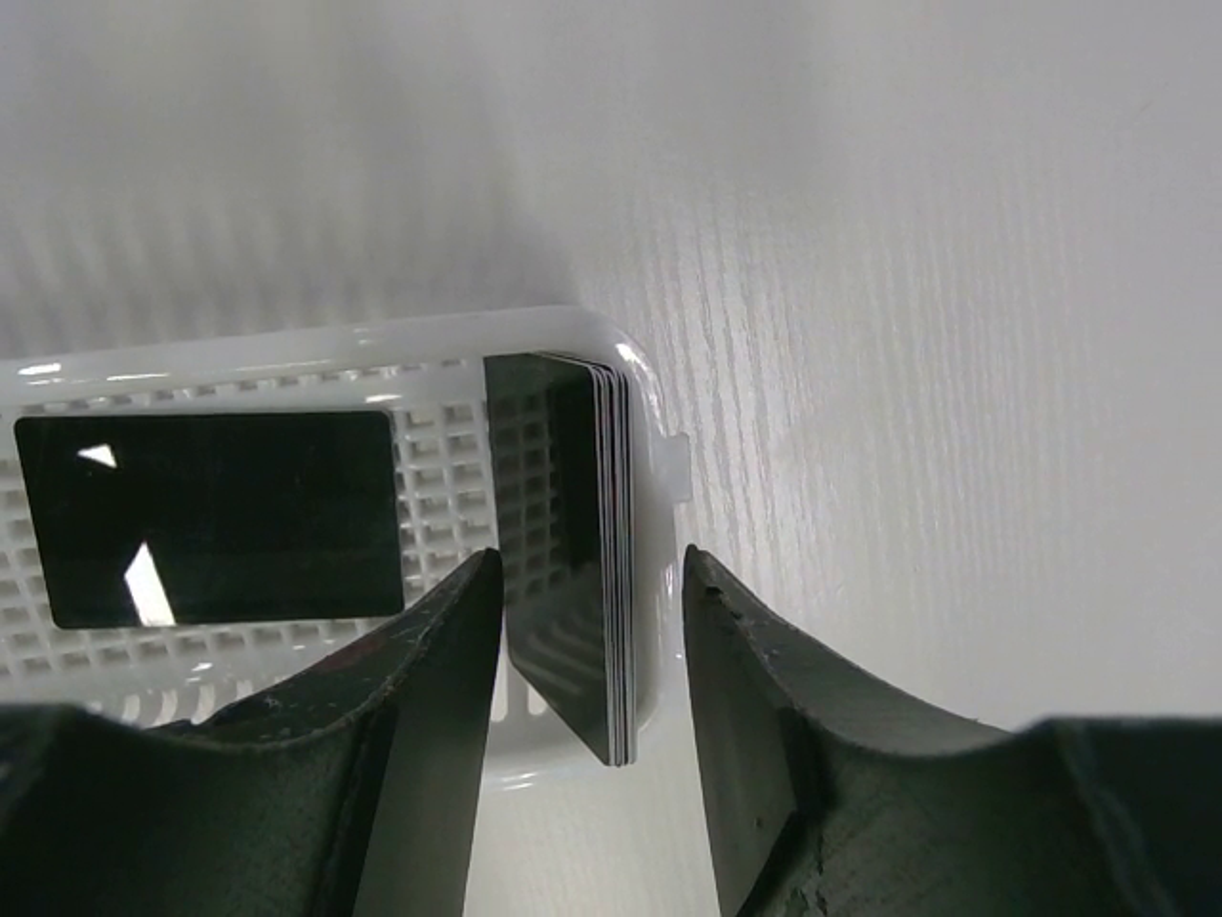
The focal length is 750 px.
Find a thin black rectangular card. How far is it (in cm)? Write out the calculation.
Location: (172, 516)
Endpoints: (35, 523), (396, 513)
Size in the image = sqrt((396 - 35)^2 + (523 - 513)^2) = 361 px
Physical size: about 8.5 cm
Distance = focal length * physical size / size in the image = 750 * 8.5 / 361 = 17.7 cm
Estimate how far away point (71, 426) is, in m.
0.173
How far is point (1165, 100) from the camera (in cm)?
18.5
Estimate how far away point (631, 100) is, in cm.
17.0
